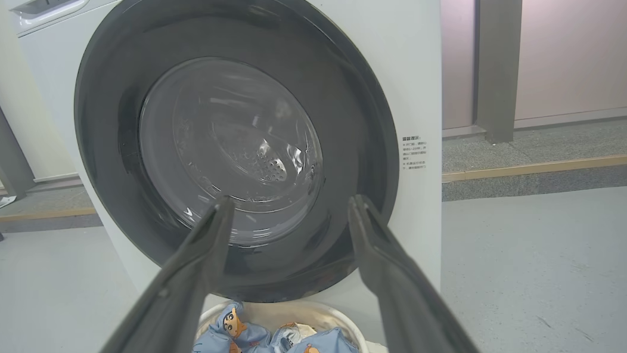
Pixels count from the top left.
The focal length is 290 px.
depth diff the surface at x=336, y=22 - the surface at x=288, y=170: -0.134 metres
